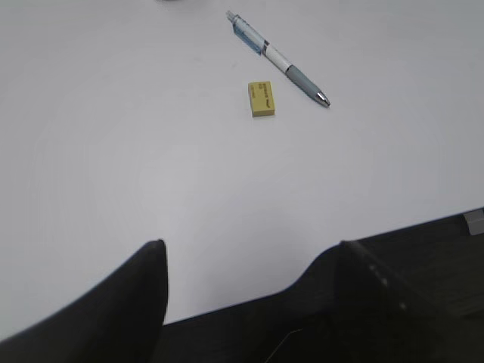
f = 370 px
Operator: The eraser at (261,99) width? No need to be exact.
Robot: 2 cm.
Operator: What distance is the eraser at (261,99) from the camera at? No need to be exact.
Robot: 35 cm.
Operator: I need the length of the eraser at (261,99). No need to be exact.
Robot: 3 cm.
